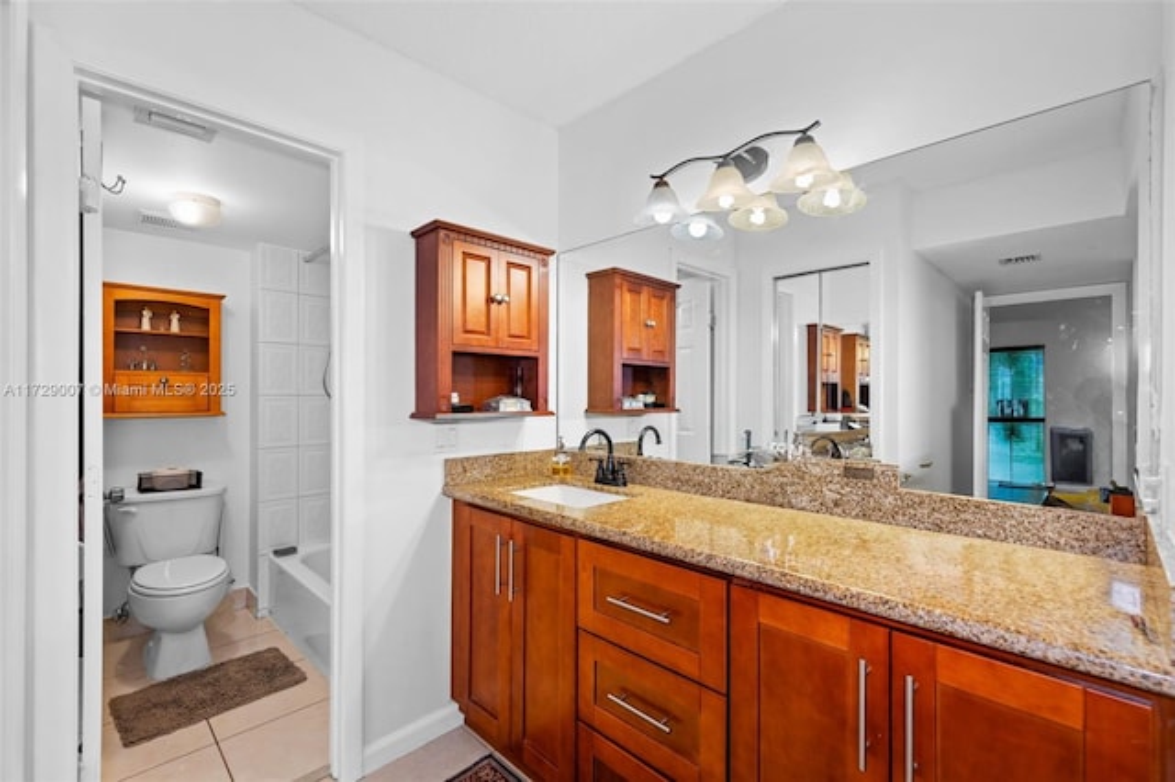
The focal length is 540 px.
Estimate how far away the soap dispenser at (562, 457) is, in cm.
241.5
